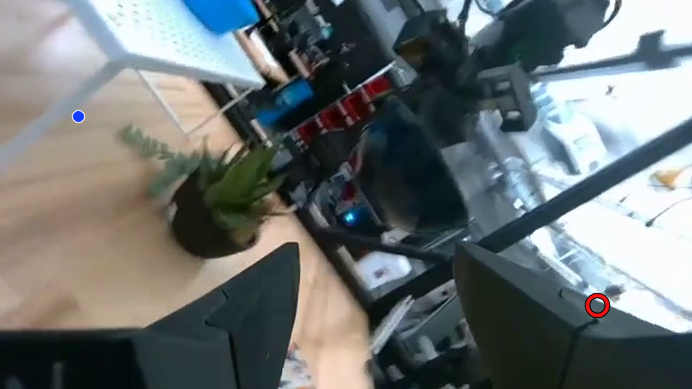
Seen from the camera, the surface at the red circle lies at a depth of 66 millimetres.
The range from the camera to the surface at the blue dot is 339 millimetres.
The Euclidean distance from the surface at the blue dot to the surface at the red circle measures 418 millimetres.
